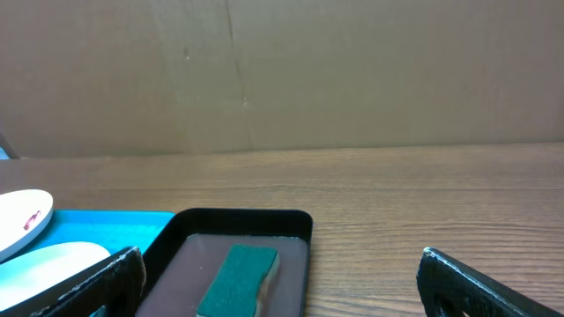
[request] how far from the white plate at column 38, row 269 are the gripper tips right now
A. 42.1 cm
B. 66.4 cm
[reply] A
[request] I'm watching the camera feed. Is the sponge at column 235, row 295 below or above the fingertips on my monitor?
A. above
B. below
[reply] B
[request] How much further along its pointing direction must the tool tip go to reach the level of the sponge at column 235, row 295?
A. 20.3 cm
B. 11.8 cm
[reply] B
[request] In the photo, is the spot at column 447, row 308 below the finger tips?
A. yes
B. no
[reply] A
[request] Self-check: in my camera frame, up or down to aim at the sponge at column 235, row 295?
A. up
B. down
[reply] B
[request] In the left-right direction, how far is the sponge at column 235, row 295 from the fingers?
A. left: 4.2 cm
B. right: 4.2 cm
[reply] A
